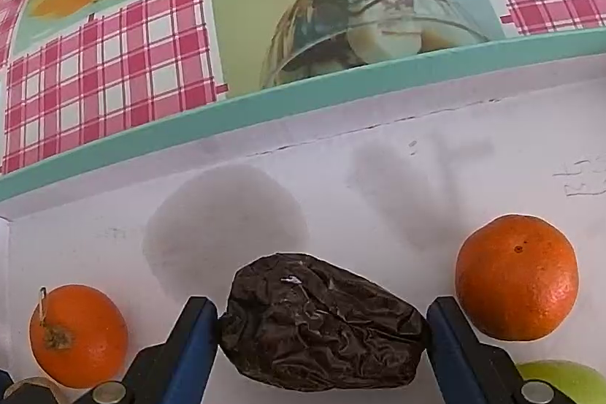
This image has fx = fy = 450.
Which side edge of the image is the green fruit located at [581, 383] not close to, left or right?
Left
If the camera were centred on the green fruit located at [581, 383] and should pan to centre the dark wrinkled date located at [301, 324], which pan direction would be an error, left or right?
Right
